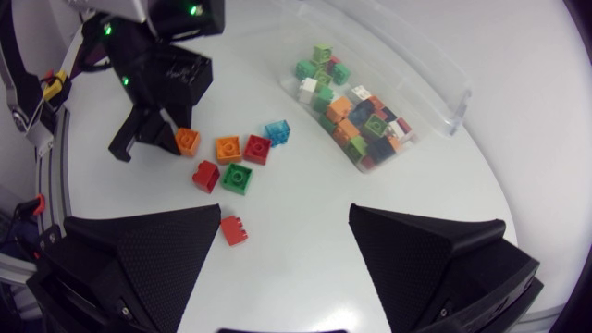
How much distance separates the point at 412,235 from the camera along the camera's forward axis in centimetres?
5.4

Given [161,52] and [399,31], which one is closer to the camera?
[161,52]

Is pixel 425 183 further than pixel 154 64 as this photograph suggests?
Yes

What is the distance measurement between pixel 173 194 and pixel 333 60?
269 mm

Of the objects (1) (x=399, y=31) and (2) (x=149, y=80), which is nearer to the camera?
(2) (x=149, y=80)

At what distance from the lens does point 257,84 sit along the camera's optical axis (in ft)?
1.200

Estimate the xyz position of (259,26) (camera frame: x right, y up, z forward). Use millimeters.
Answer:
(-74, 338, 472)

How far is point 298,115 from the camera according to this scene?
347 millimetres

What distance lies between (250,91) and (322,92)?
5.36 inches

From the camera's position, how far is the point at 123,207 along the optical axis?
22.8cm

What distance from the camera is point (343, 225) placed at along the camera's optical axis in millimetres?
271

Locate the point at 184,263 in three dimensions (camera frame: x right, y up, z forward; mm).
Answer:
(-38, -40, 64)

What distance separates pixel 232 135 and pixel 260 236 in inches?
6.00

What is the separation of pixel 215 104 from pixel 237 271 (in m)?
0.259

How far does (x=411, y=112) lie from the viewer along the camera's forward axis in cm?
17.8

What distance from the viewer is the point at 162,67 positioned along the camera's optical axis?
0.505 ft

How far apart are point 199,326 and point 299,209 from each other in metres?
0.209

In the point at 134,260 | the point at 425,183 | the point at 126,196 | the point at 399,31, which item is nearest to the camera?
the point at 134,260

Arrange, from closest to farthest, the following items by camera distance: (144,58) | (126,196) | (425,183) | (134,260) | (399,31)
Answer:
(134,260), (144,58), (126,196), (399,31), (425,183)

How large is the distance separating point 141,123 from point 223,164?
12.9 cm

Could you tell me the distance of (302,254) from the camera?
0.246 m

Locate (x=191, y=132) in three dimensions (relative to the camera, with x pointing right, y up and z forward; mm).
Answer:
(-136, 33, 276)

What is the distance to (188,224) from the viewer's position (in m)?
0.068
